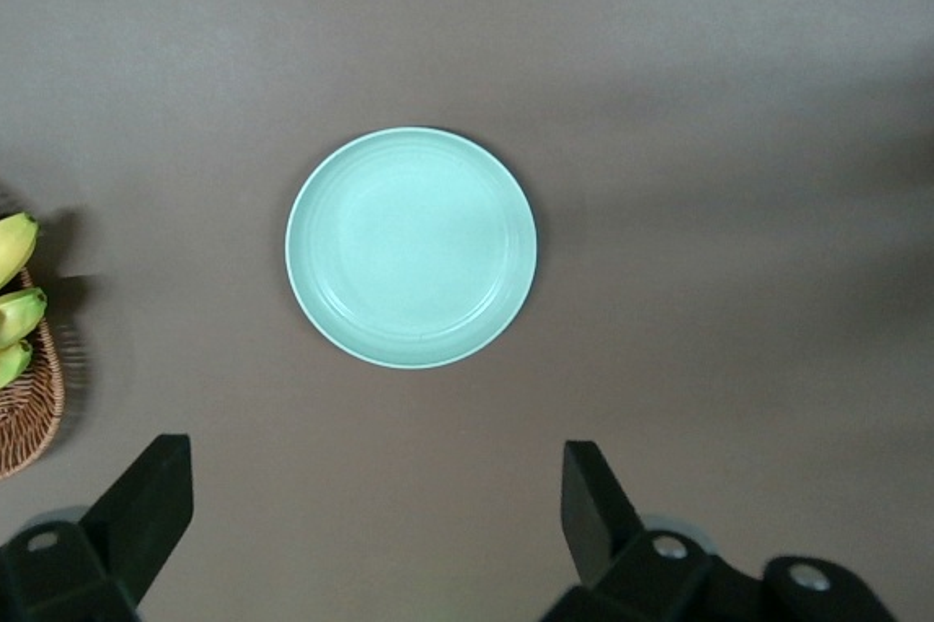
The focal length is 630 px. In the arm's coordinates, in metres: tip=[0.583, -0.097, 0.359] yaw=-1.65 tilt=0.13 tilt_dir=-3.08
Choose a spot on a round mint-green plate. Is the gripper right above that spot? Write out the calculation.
Round mint-green plate: at (409, 235)
Spot straight below the gripper: (396, 221)
Offset right in the picture ≈ 0.010 m
Offset up in the picture ≈ -0.012 m
Picture right, in the arm's axes = (cos(yaw), sin(yaw)) = (cos(-1.65), sin(-1.65)) = (-0.079, -0.997)
Picture up, in the arm's axes = (-sin(yaw), cos(yaw)) = (0.997, -0.079)
Move = offset right × picture right + offset up × picture up = 0.010 × (-0.079, -0.997) + (-0.012) × (0.997, -0.079) = (-0.013, -0.009) m
Goal = tip + move = (0.583, -0.097) + (-0.013, -0.009) = (0.570, -0.106) m
Distance to move = √((-0.013)² + (-0.009)²) = 0.016 m
Lined up (within 0.02 m)? 0.016 < 0.02, so yes
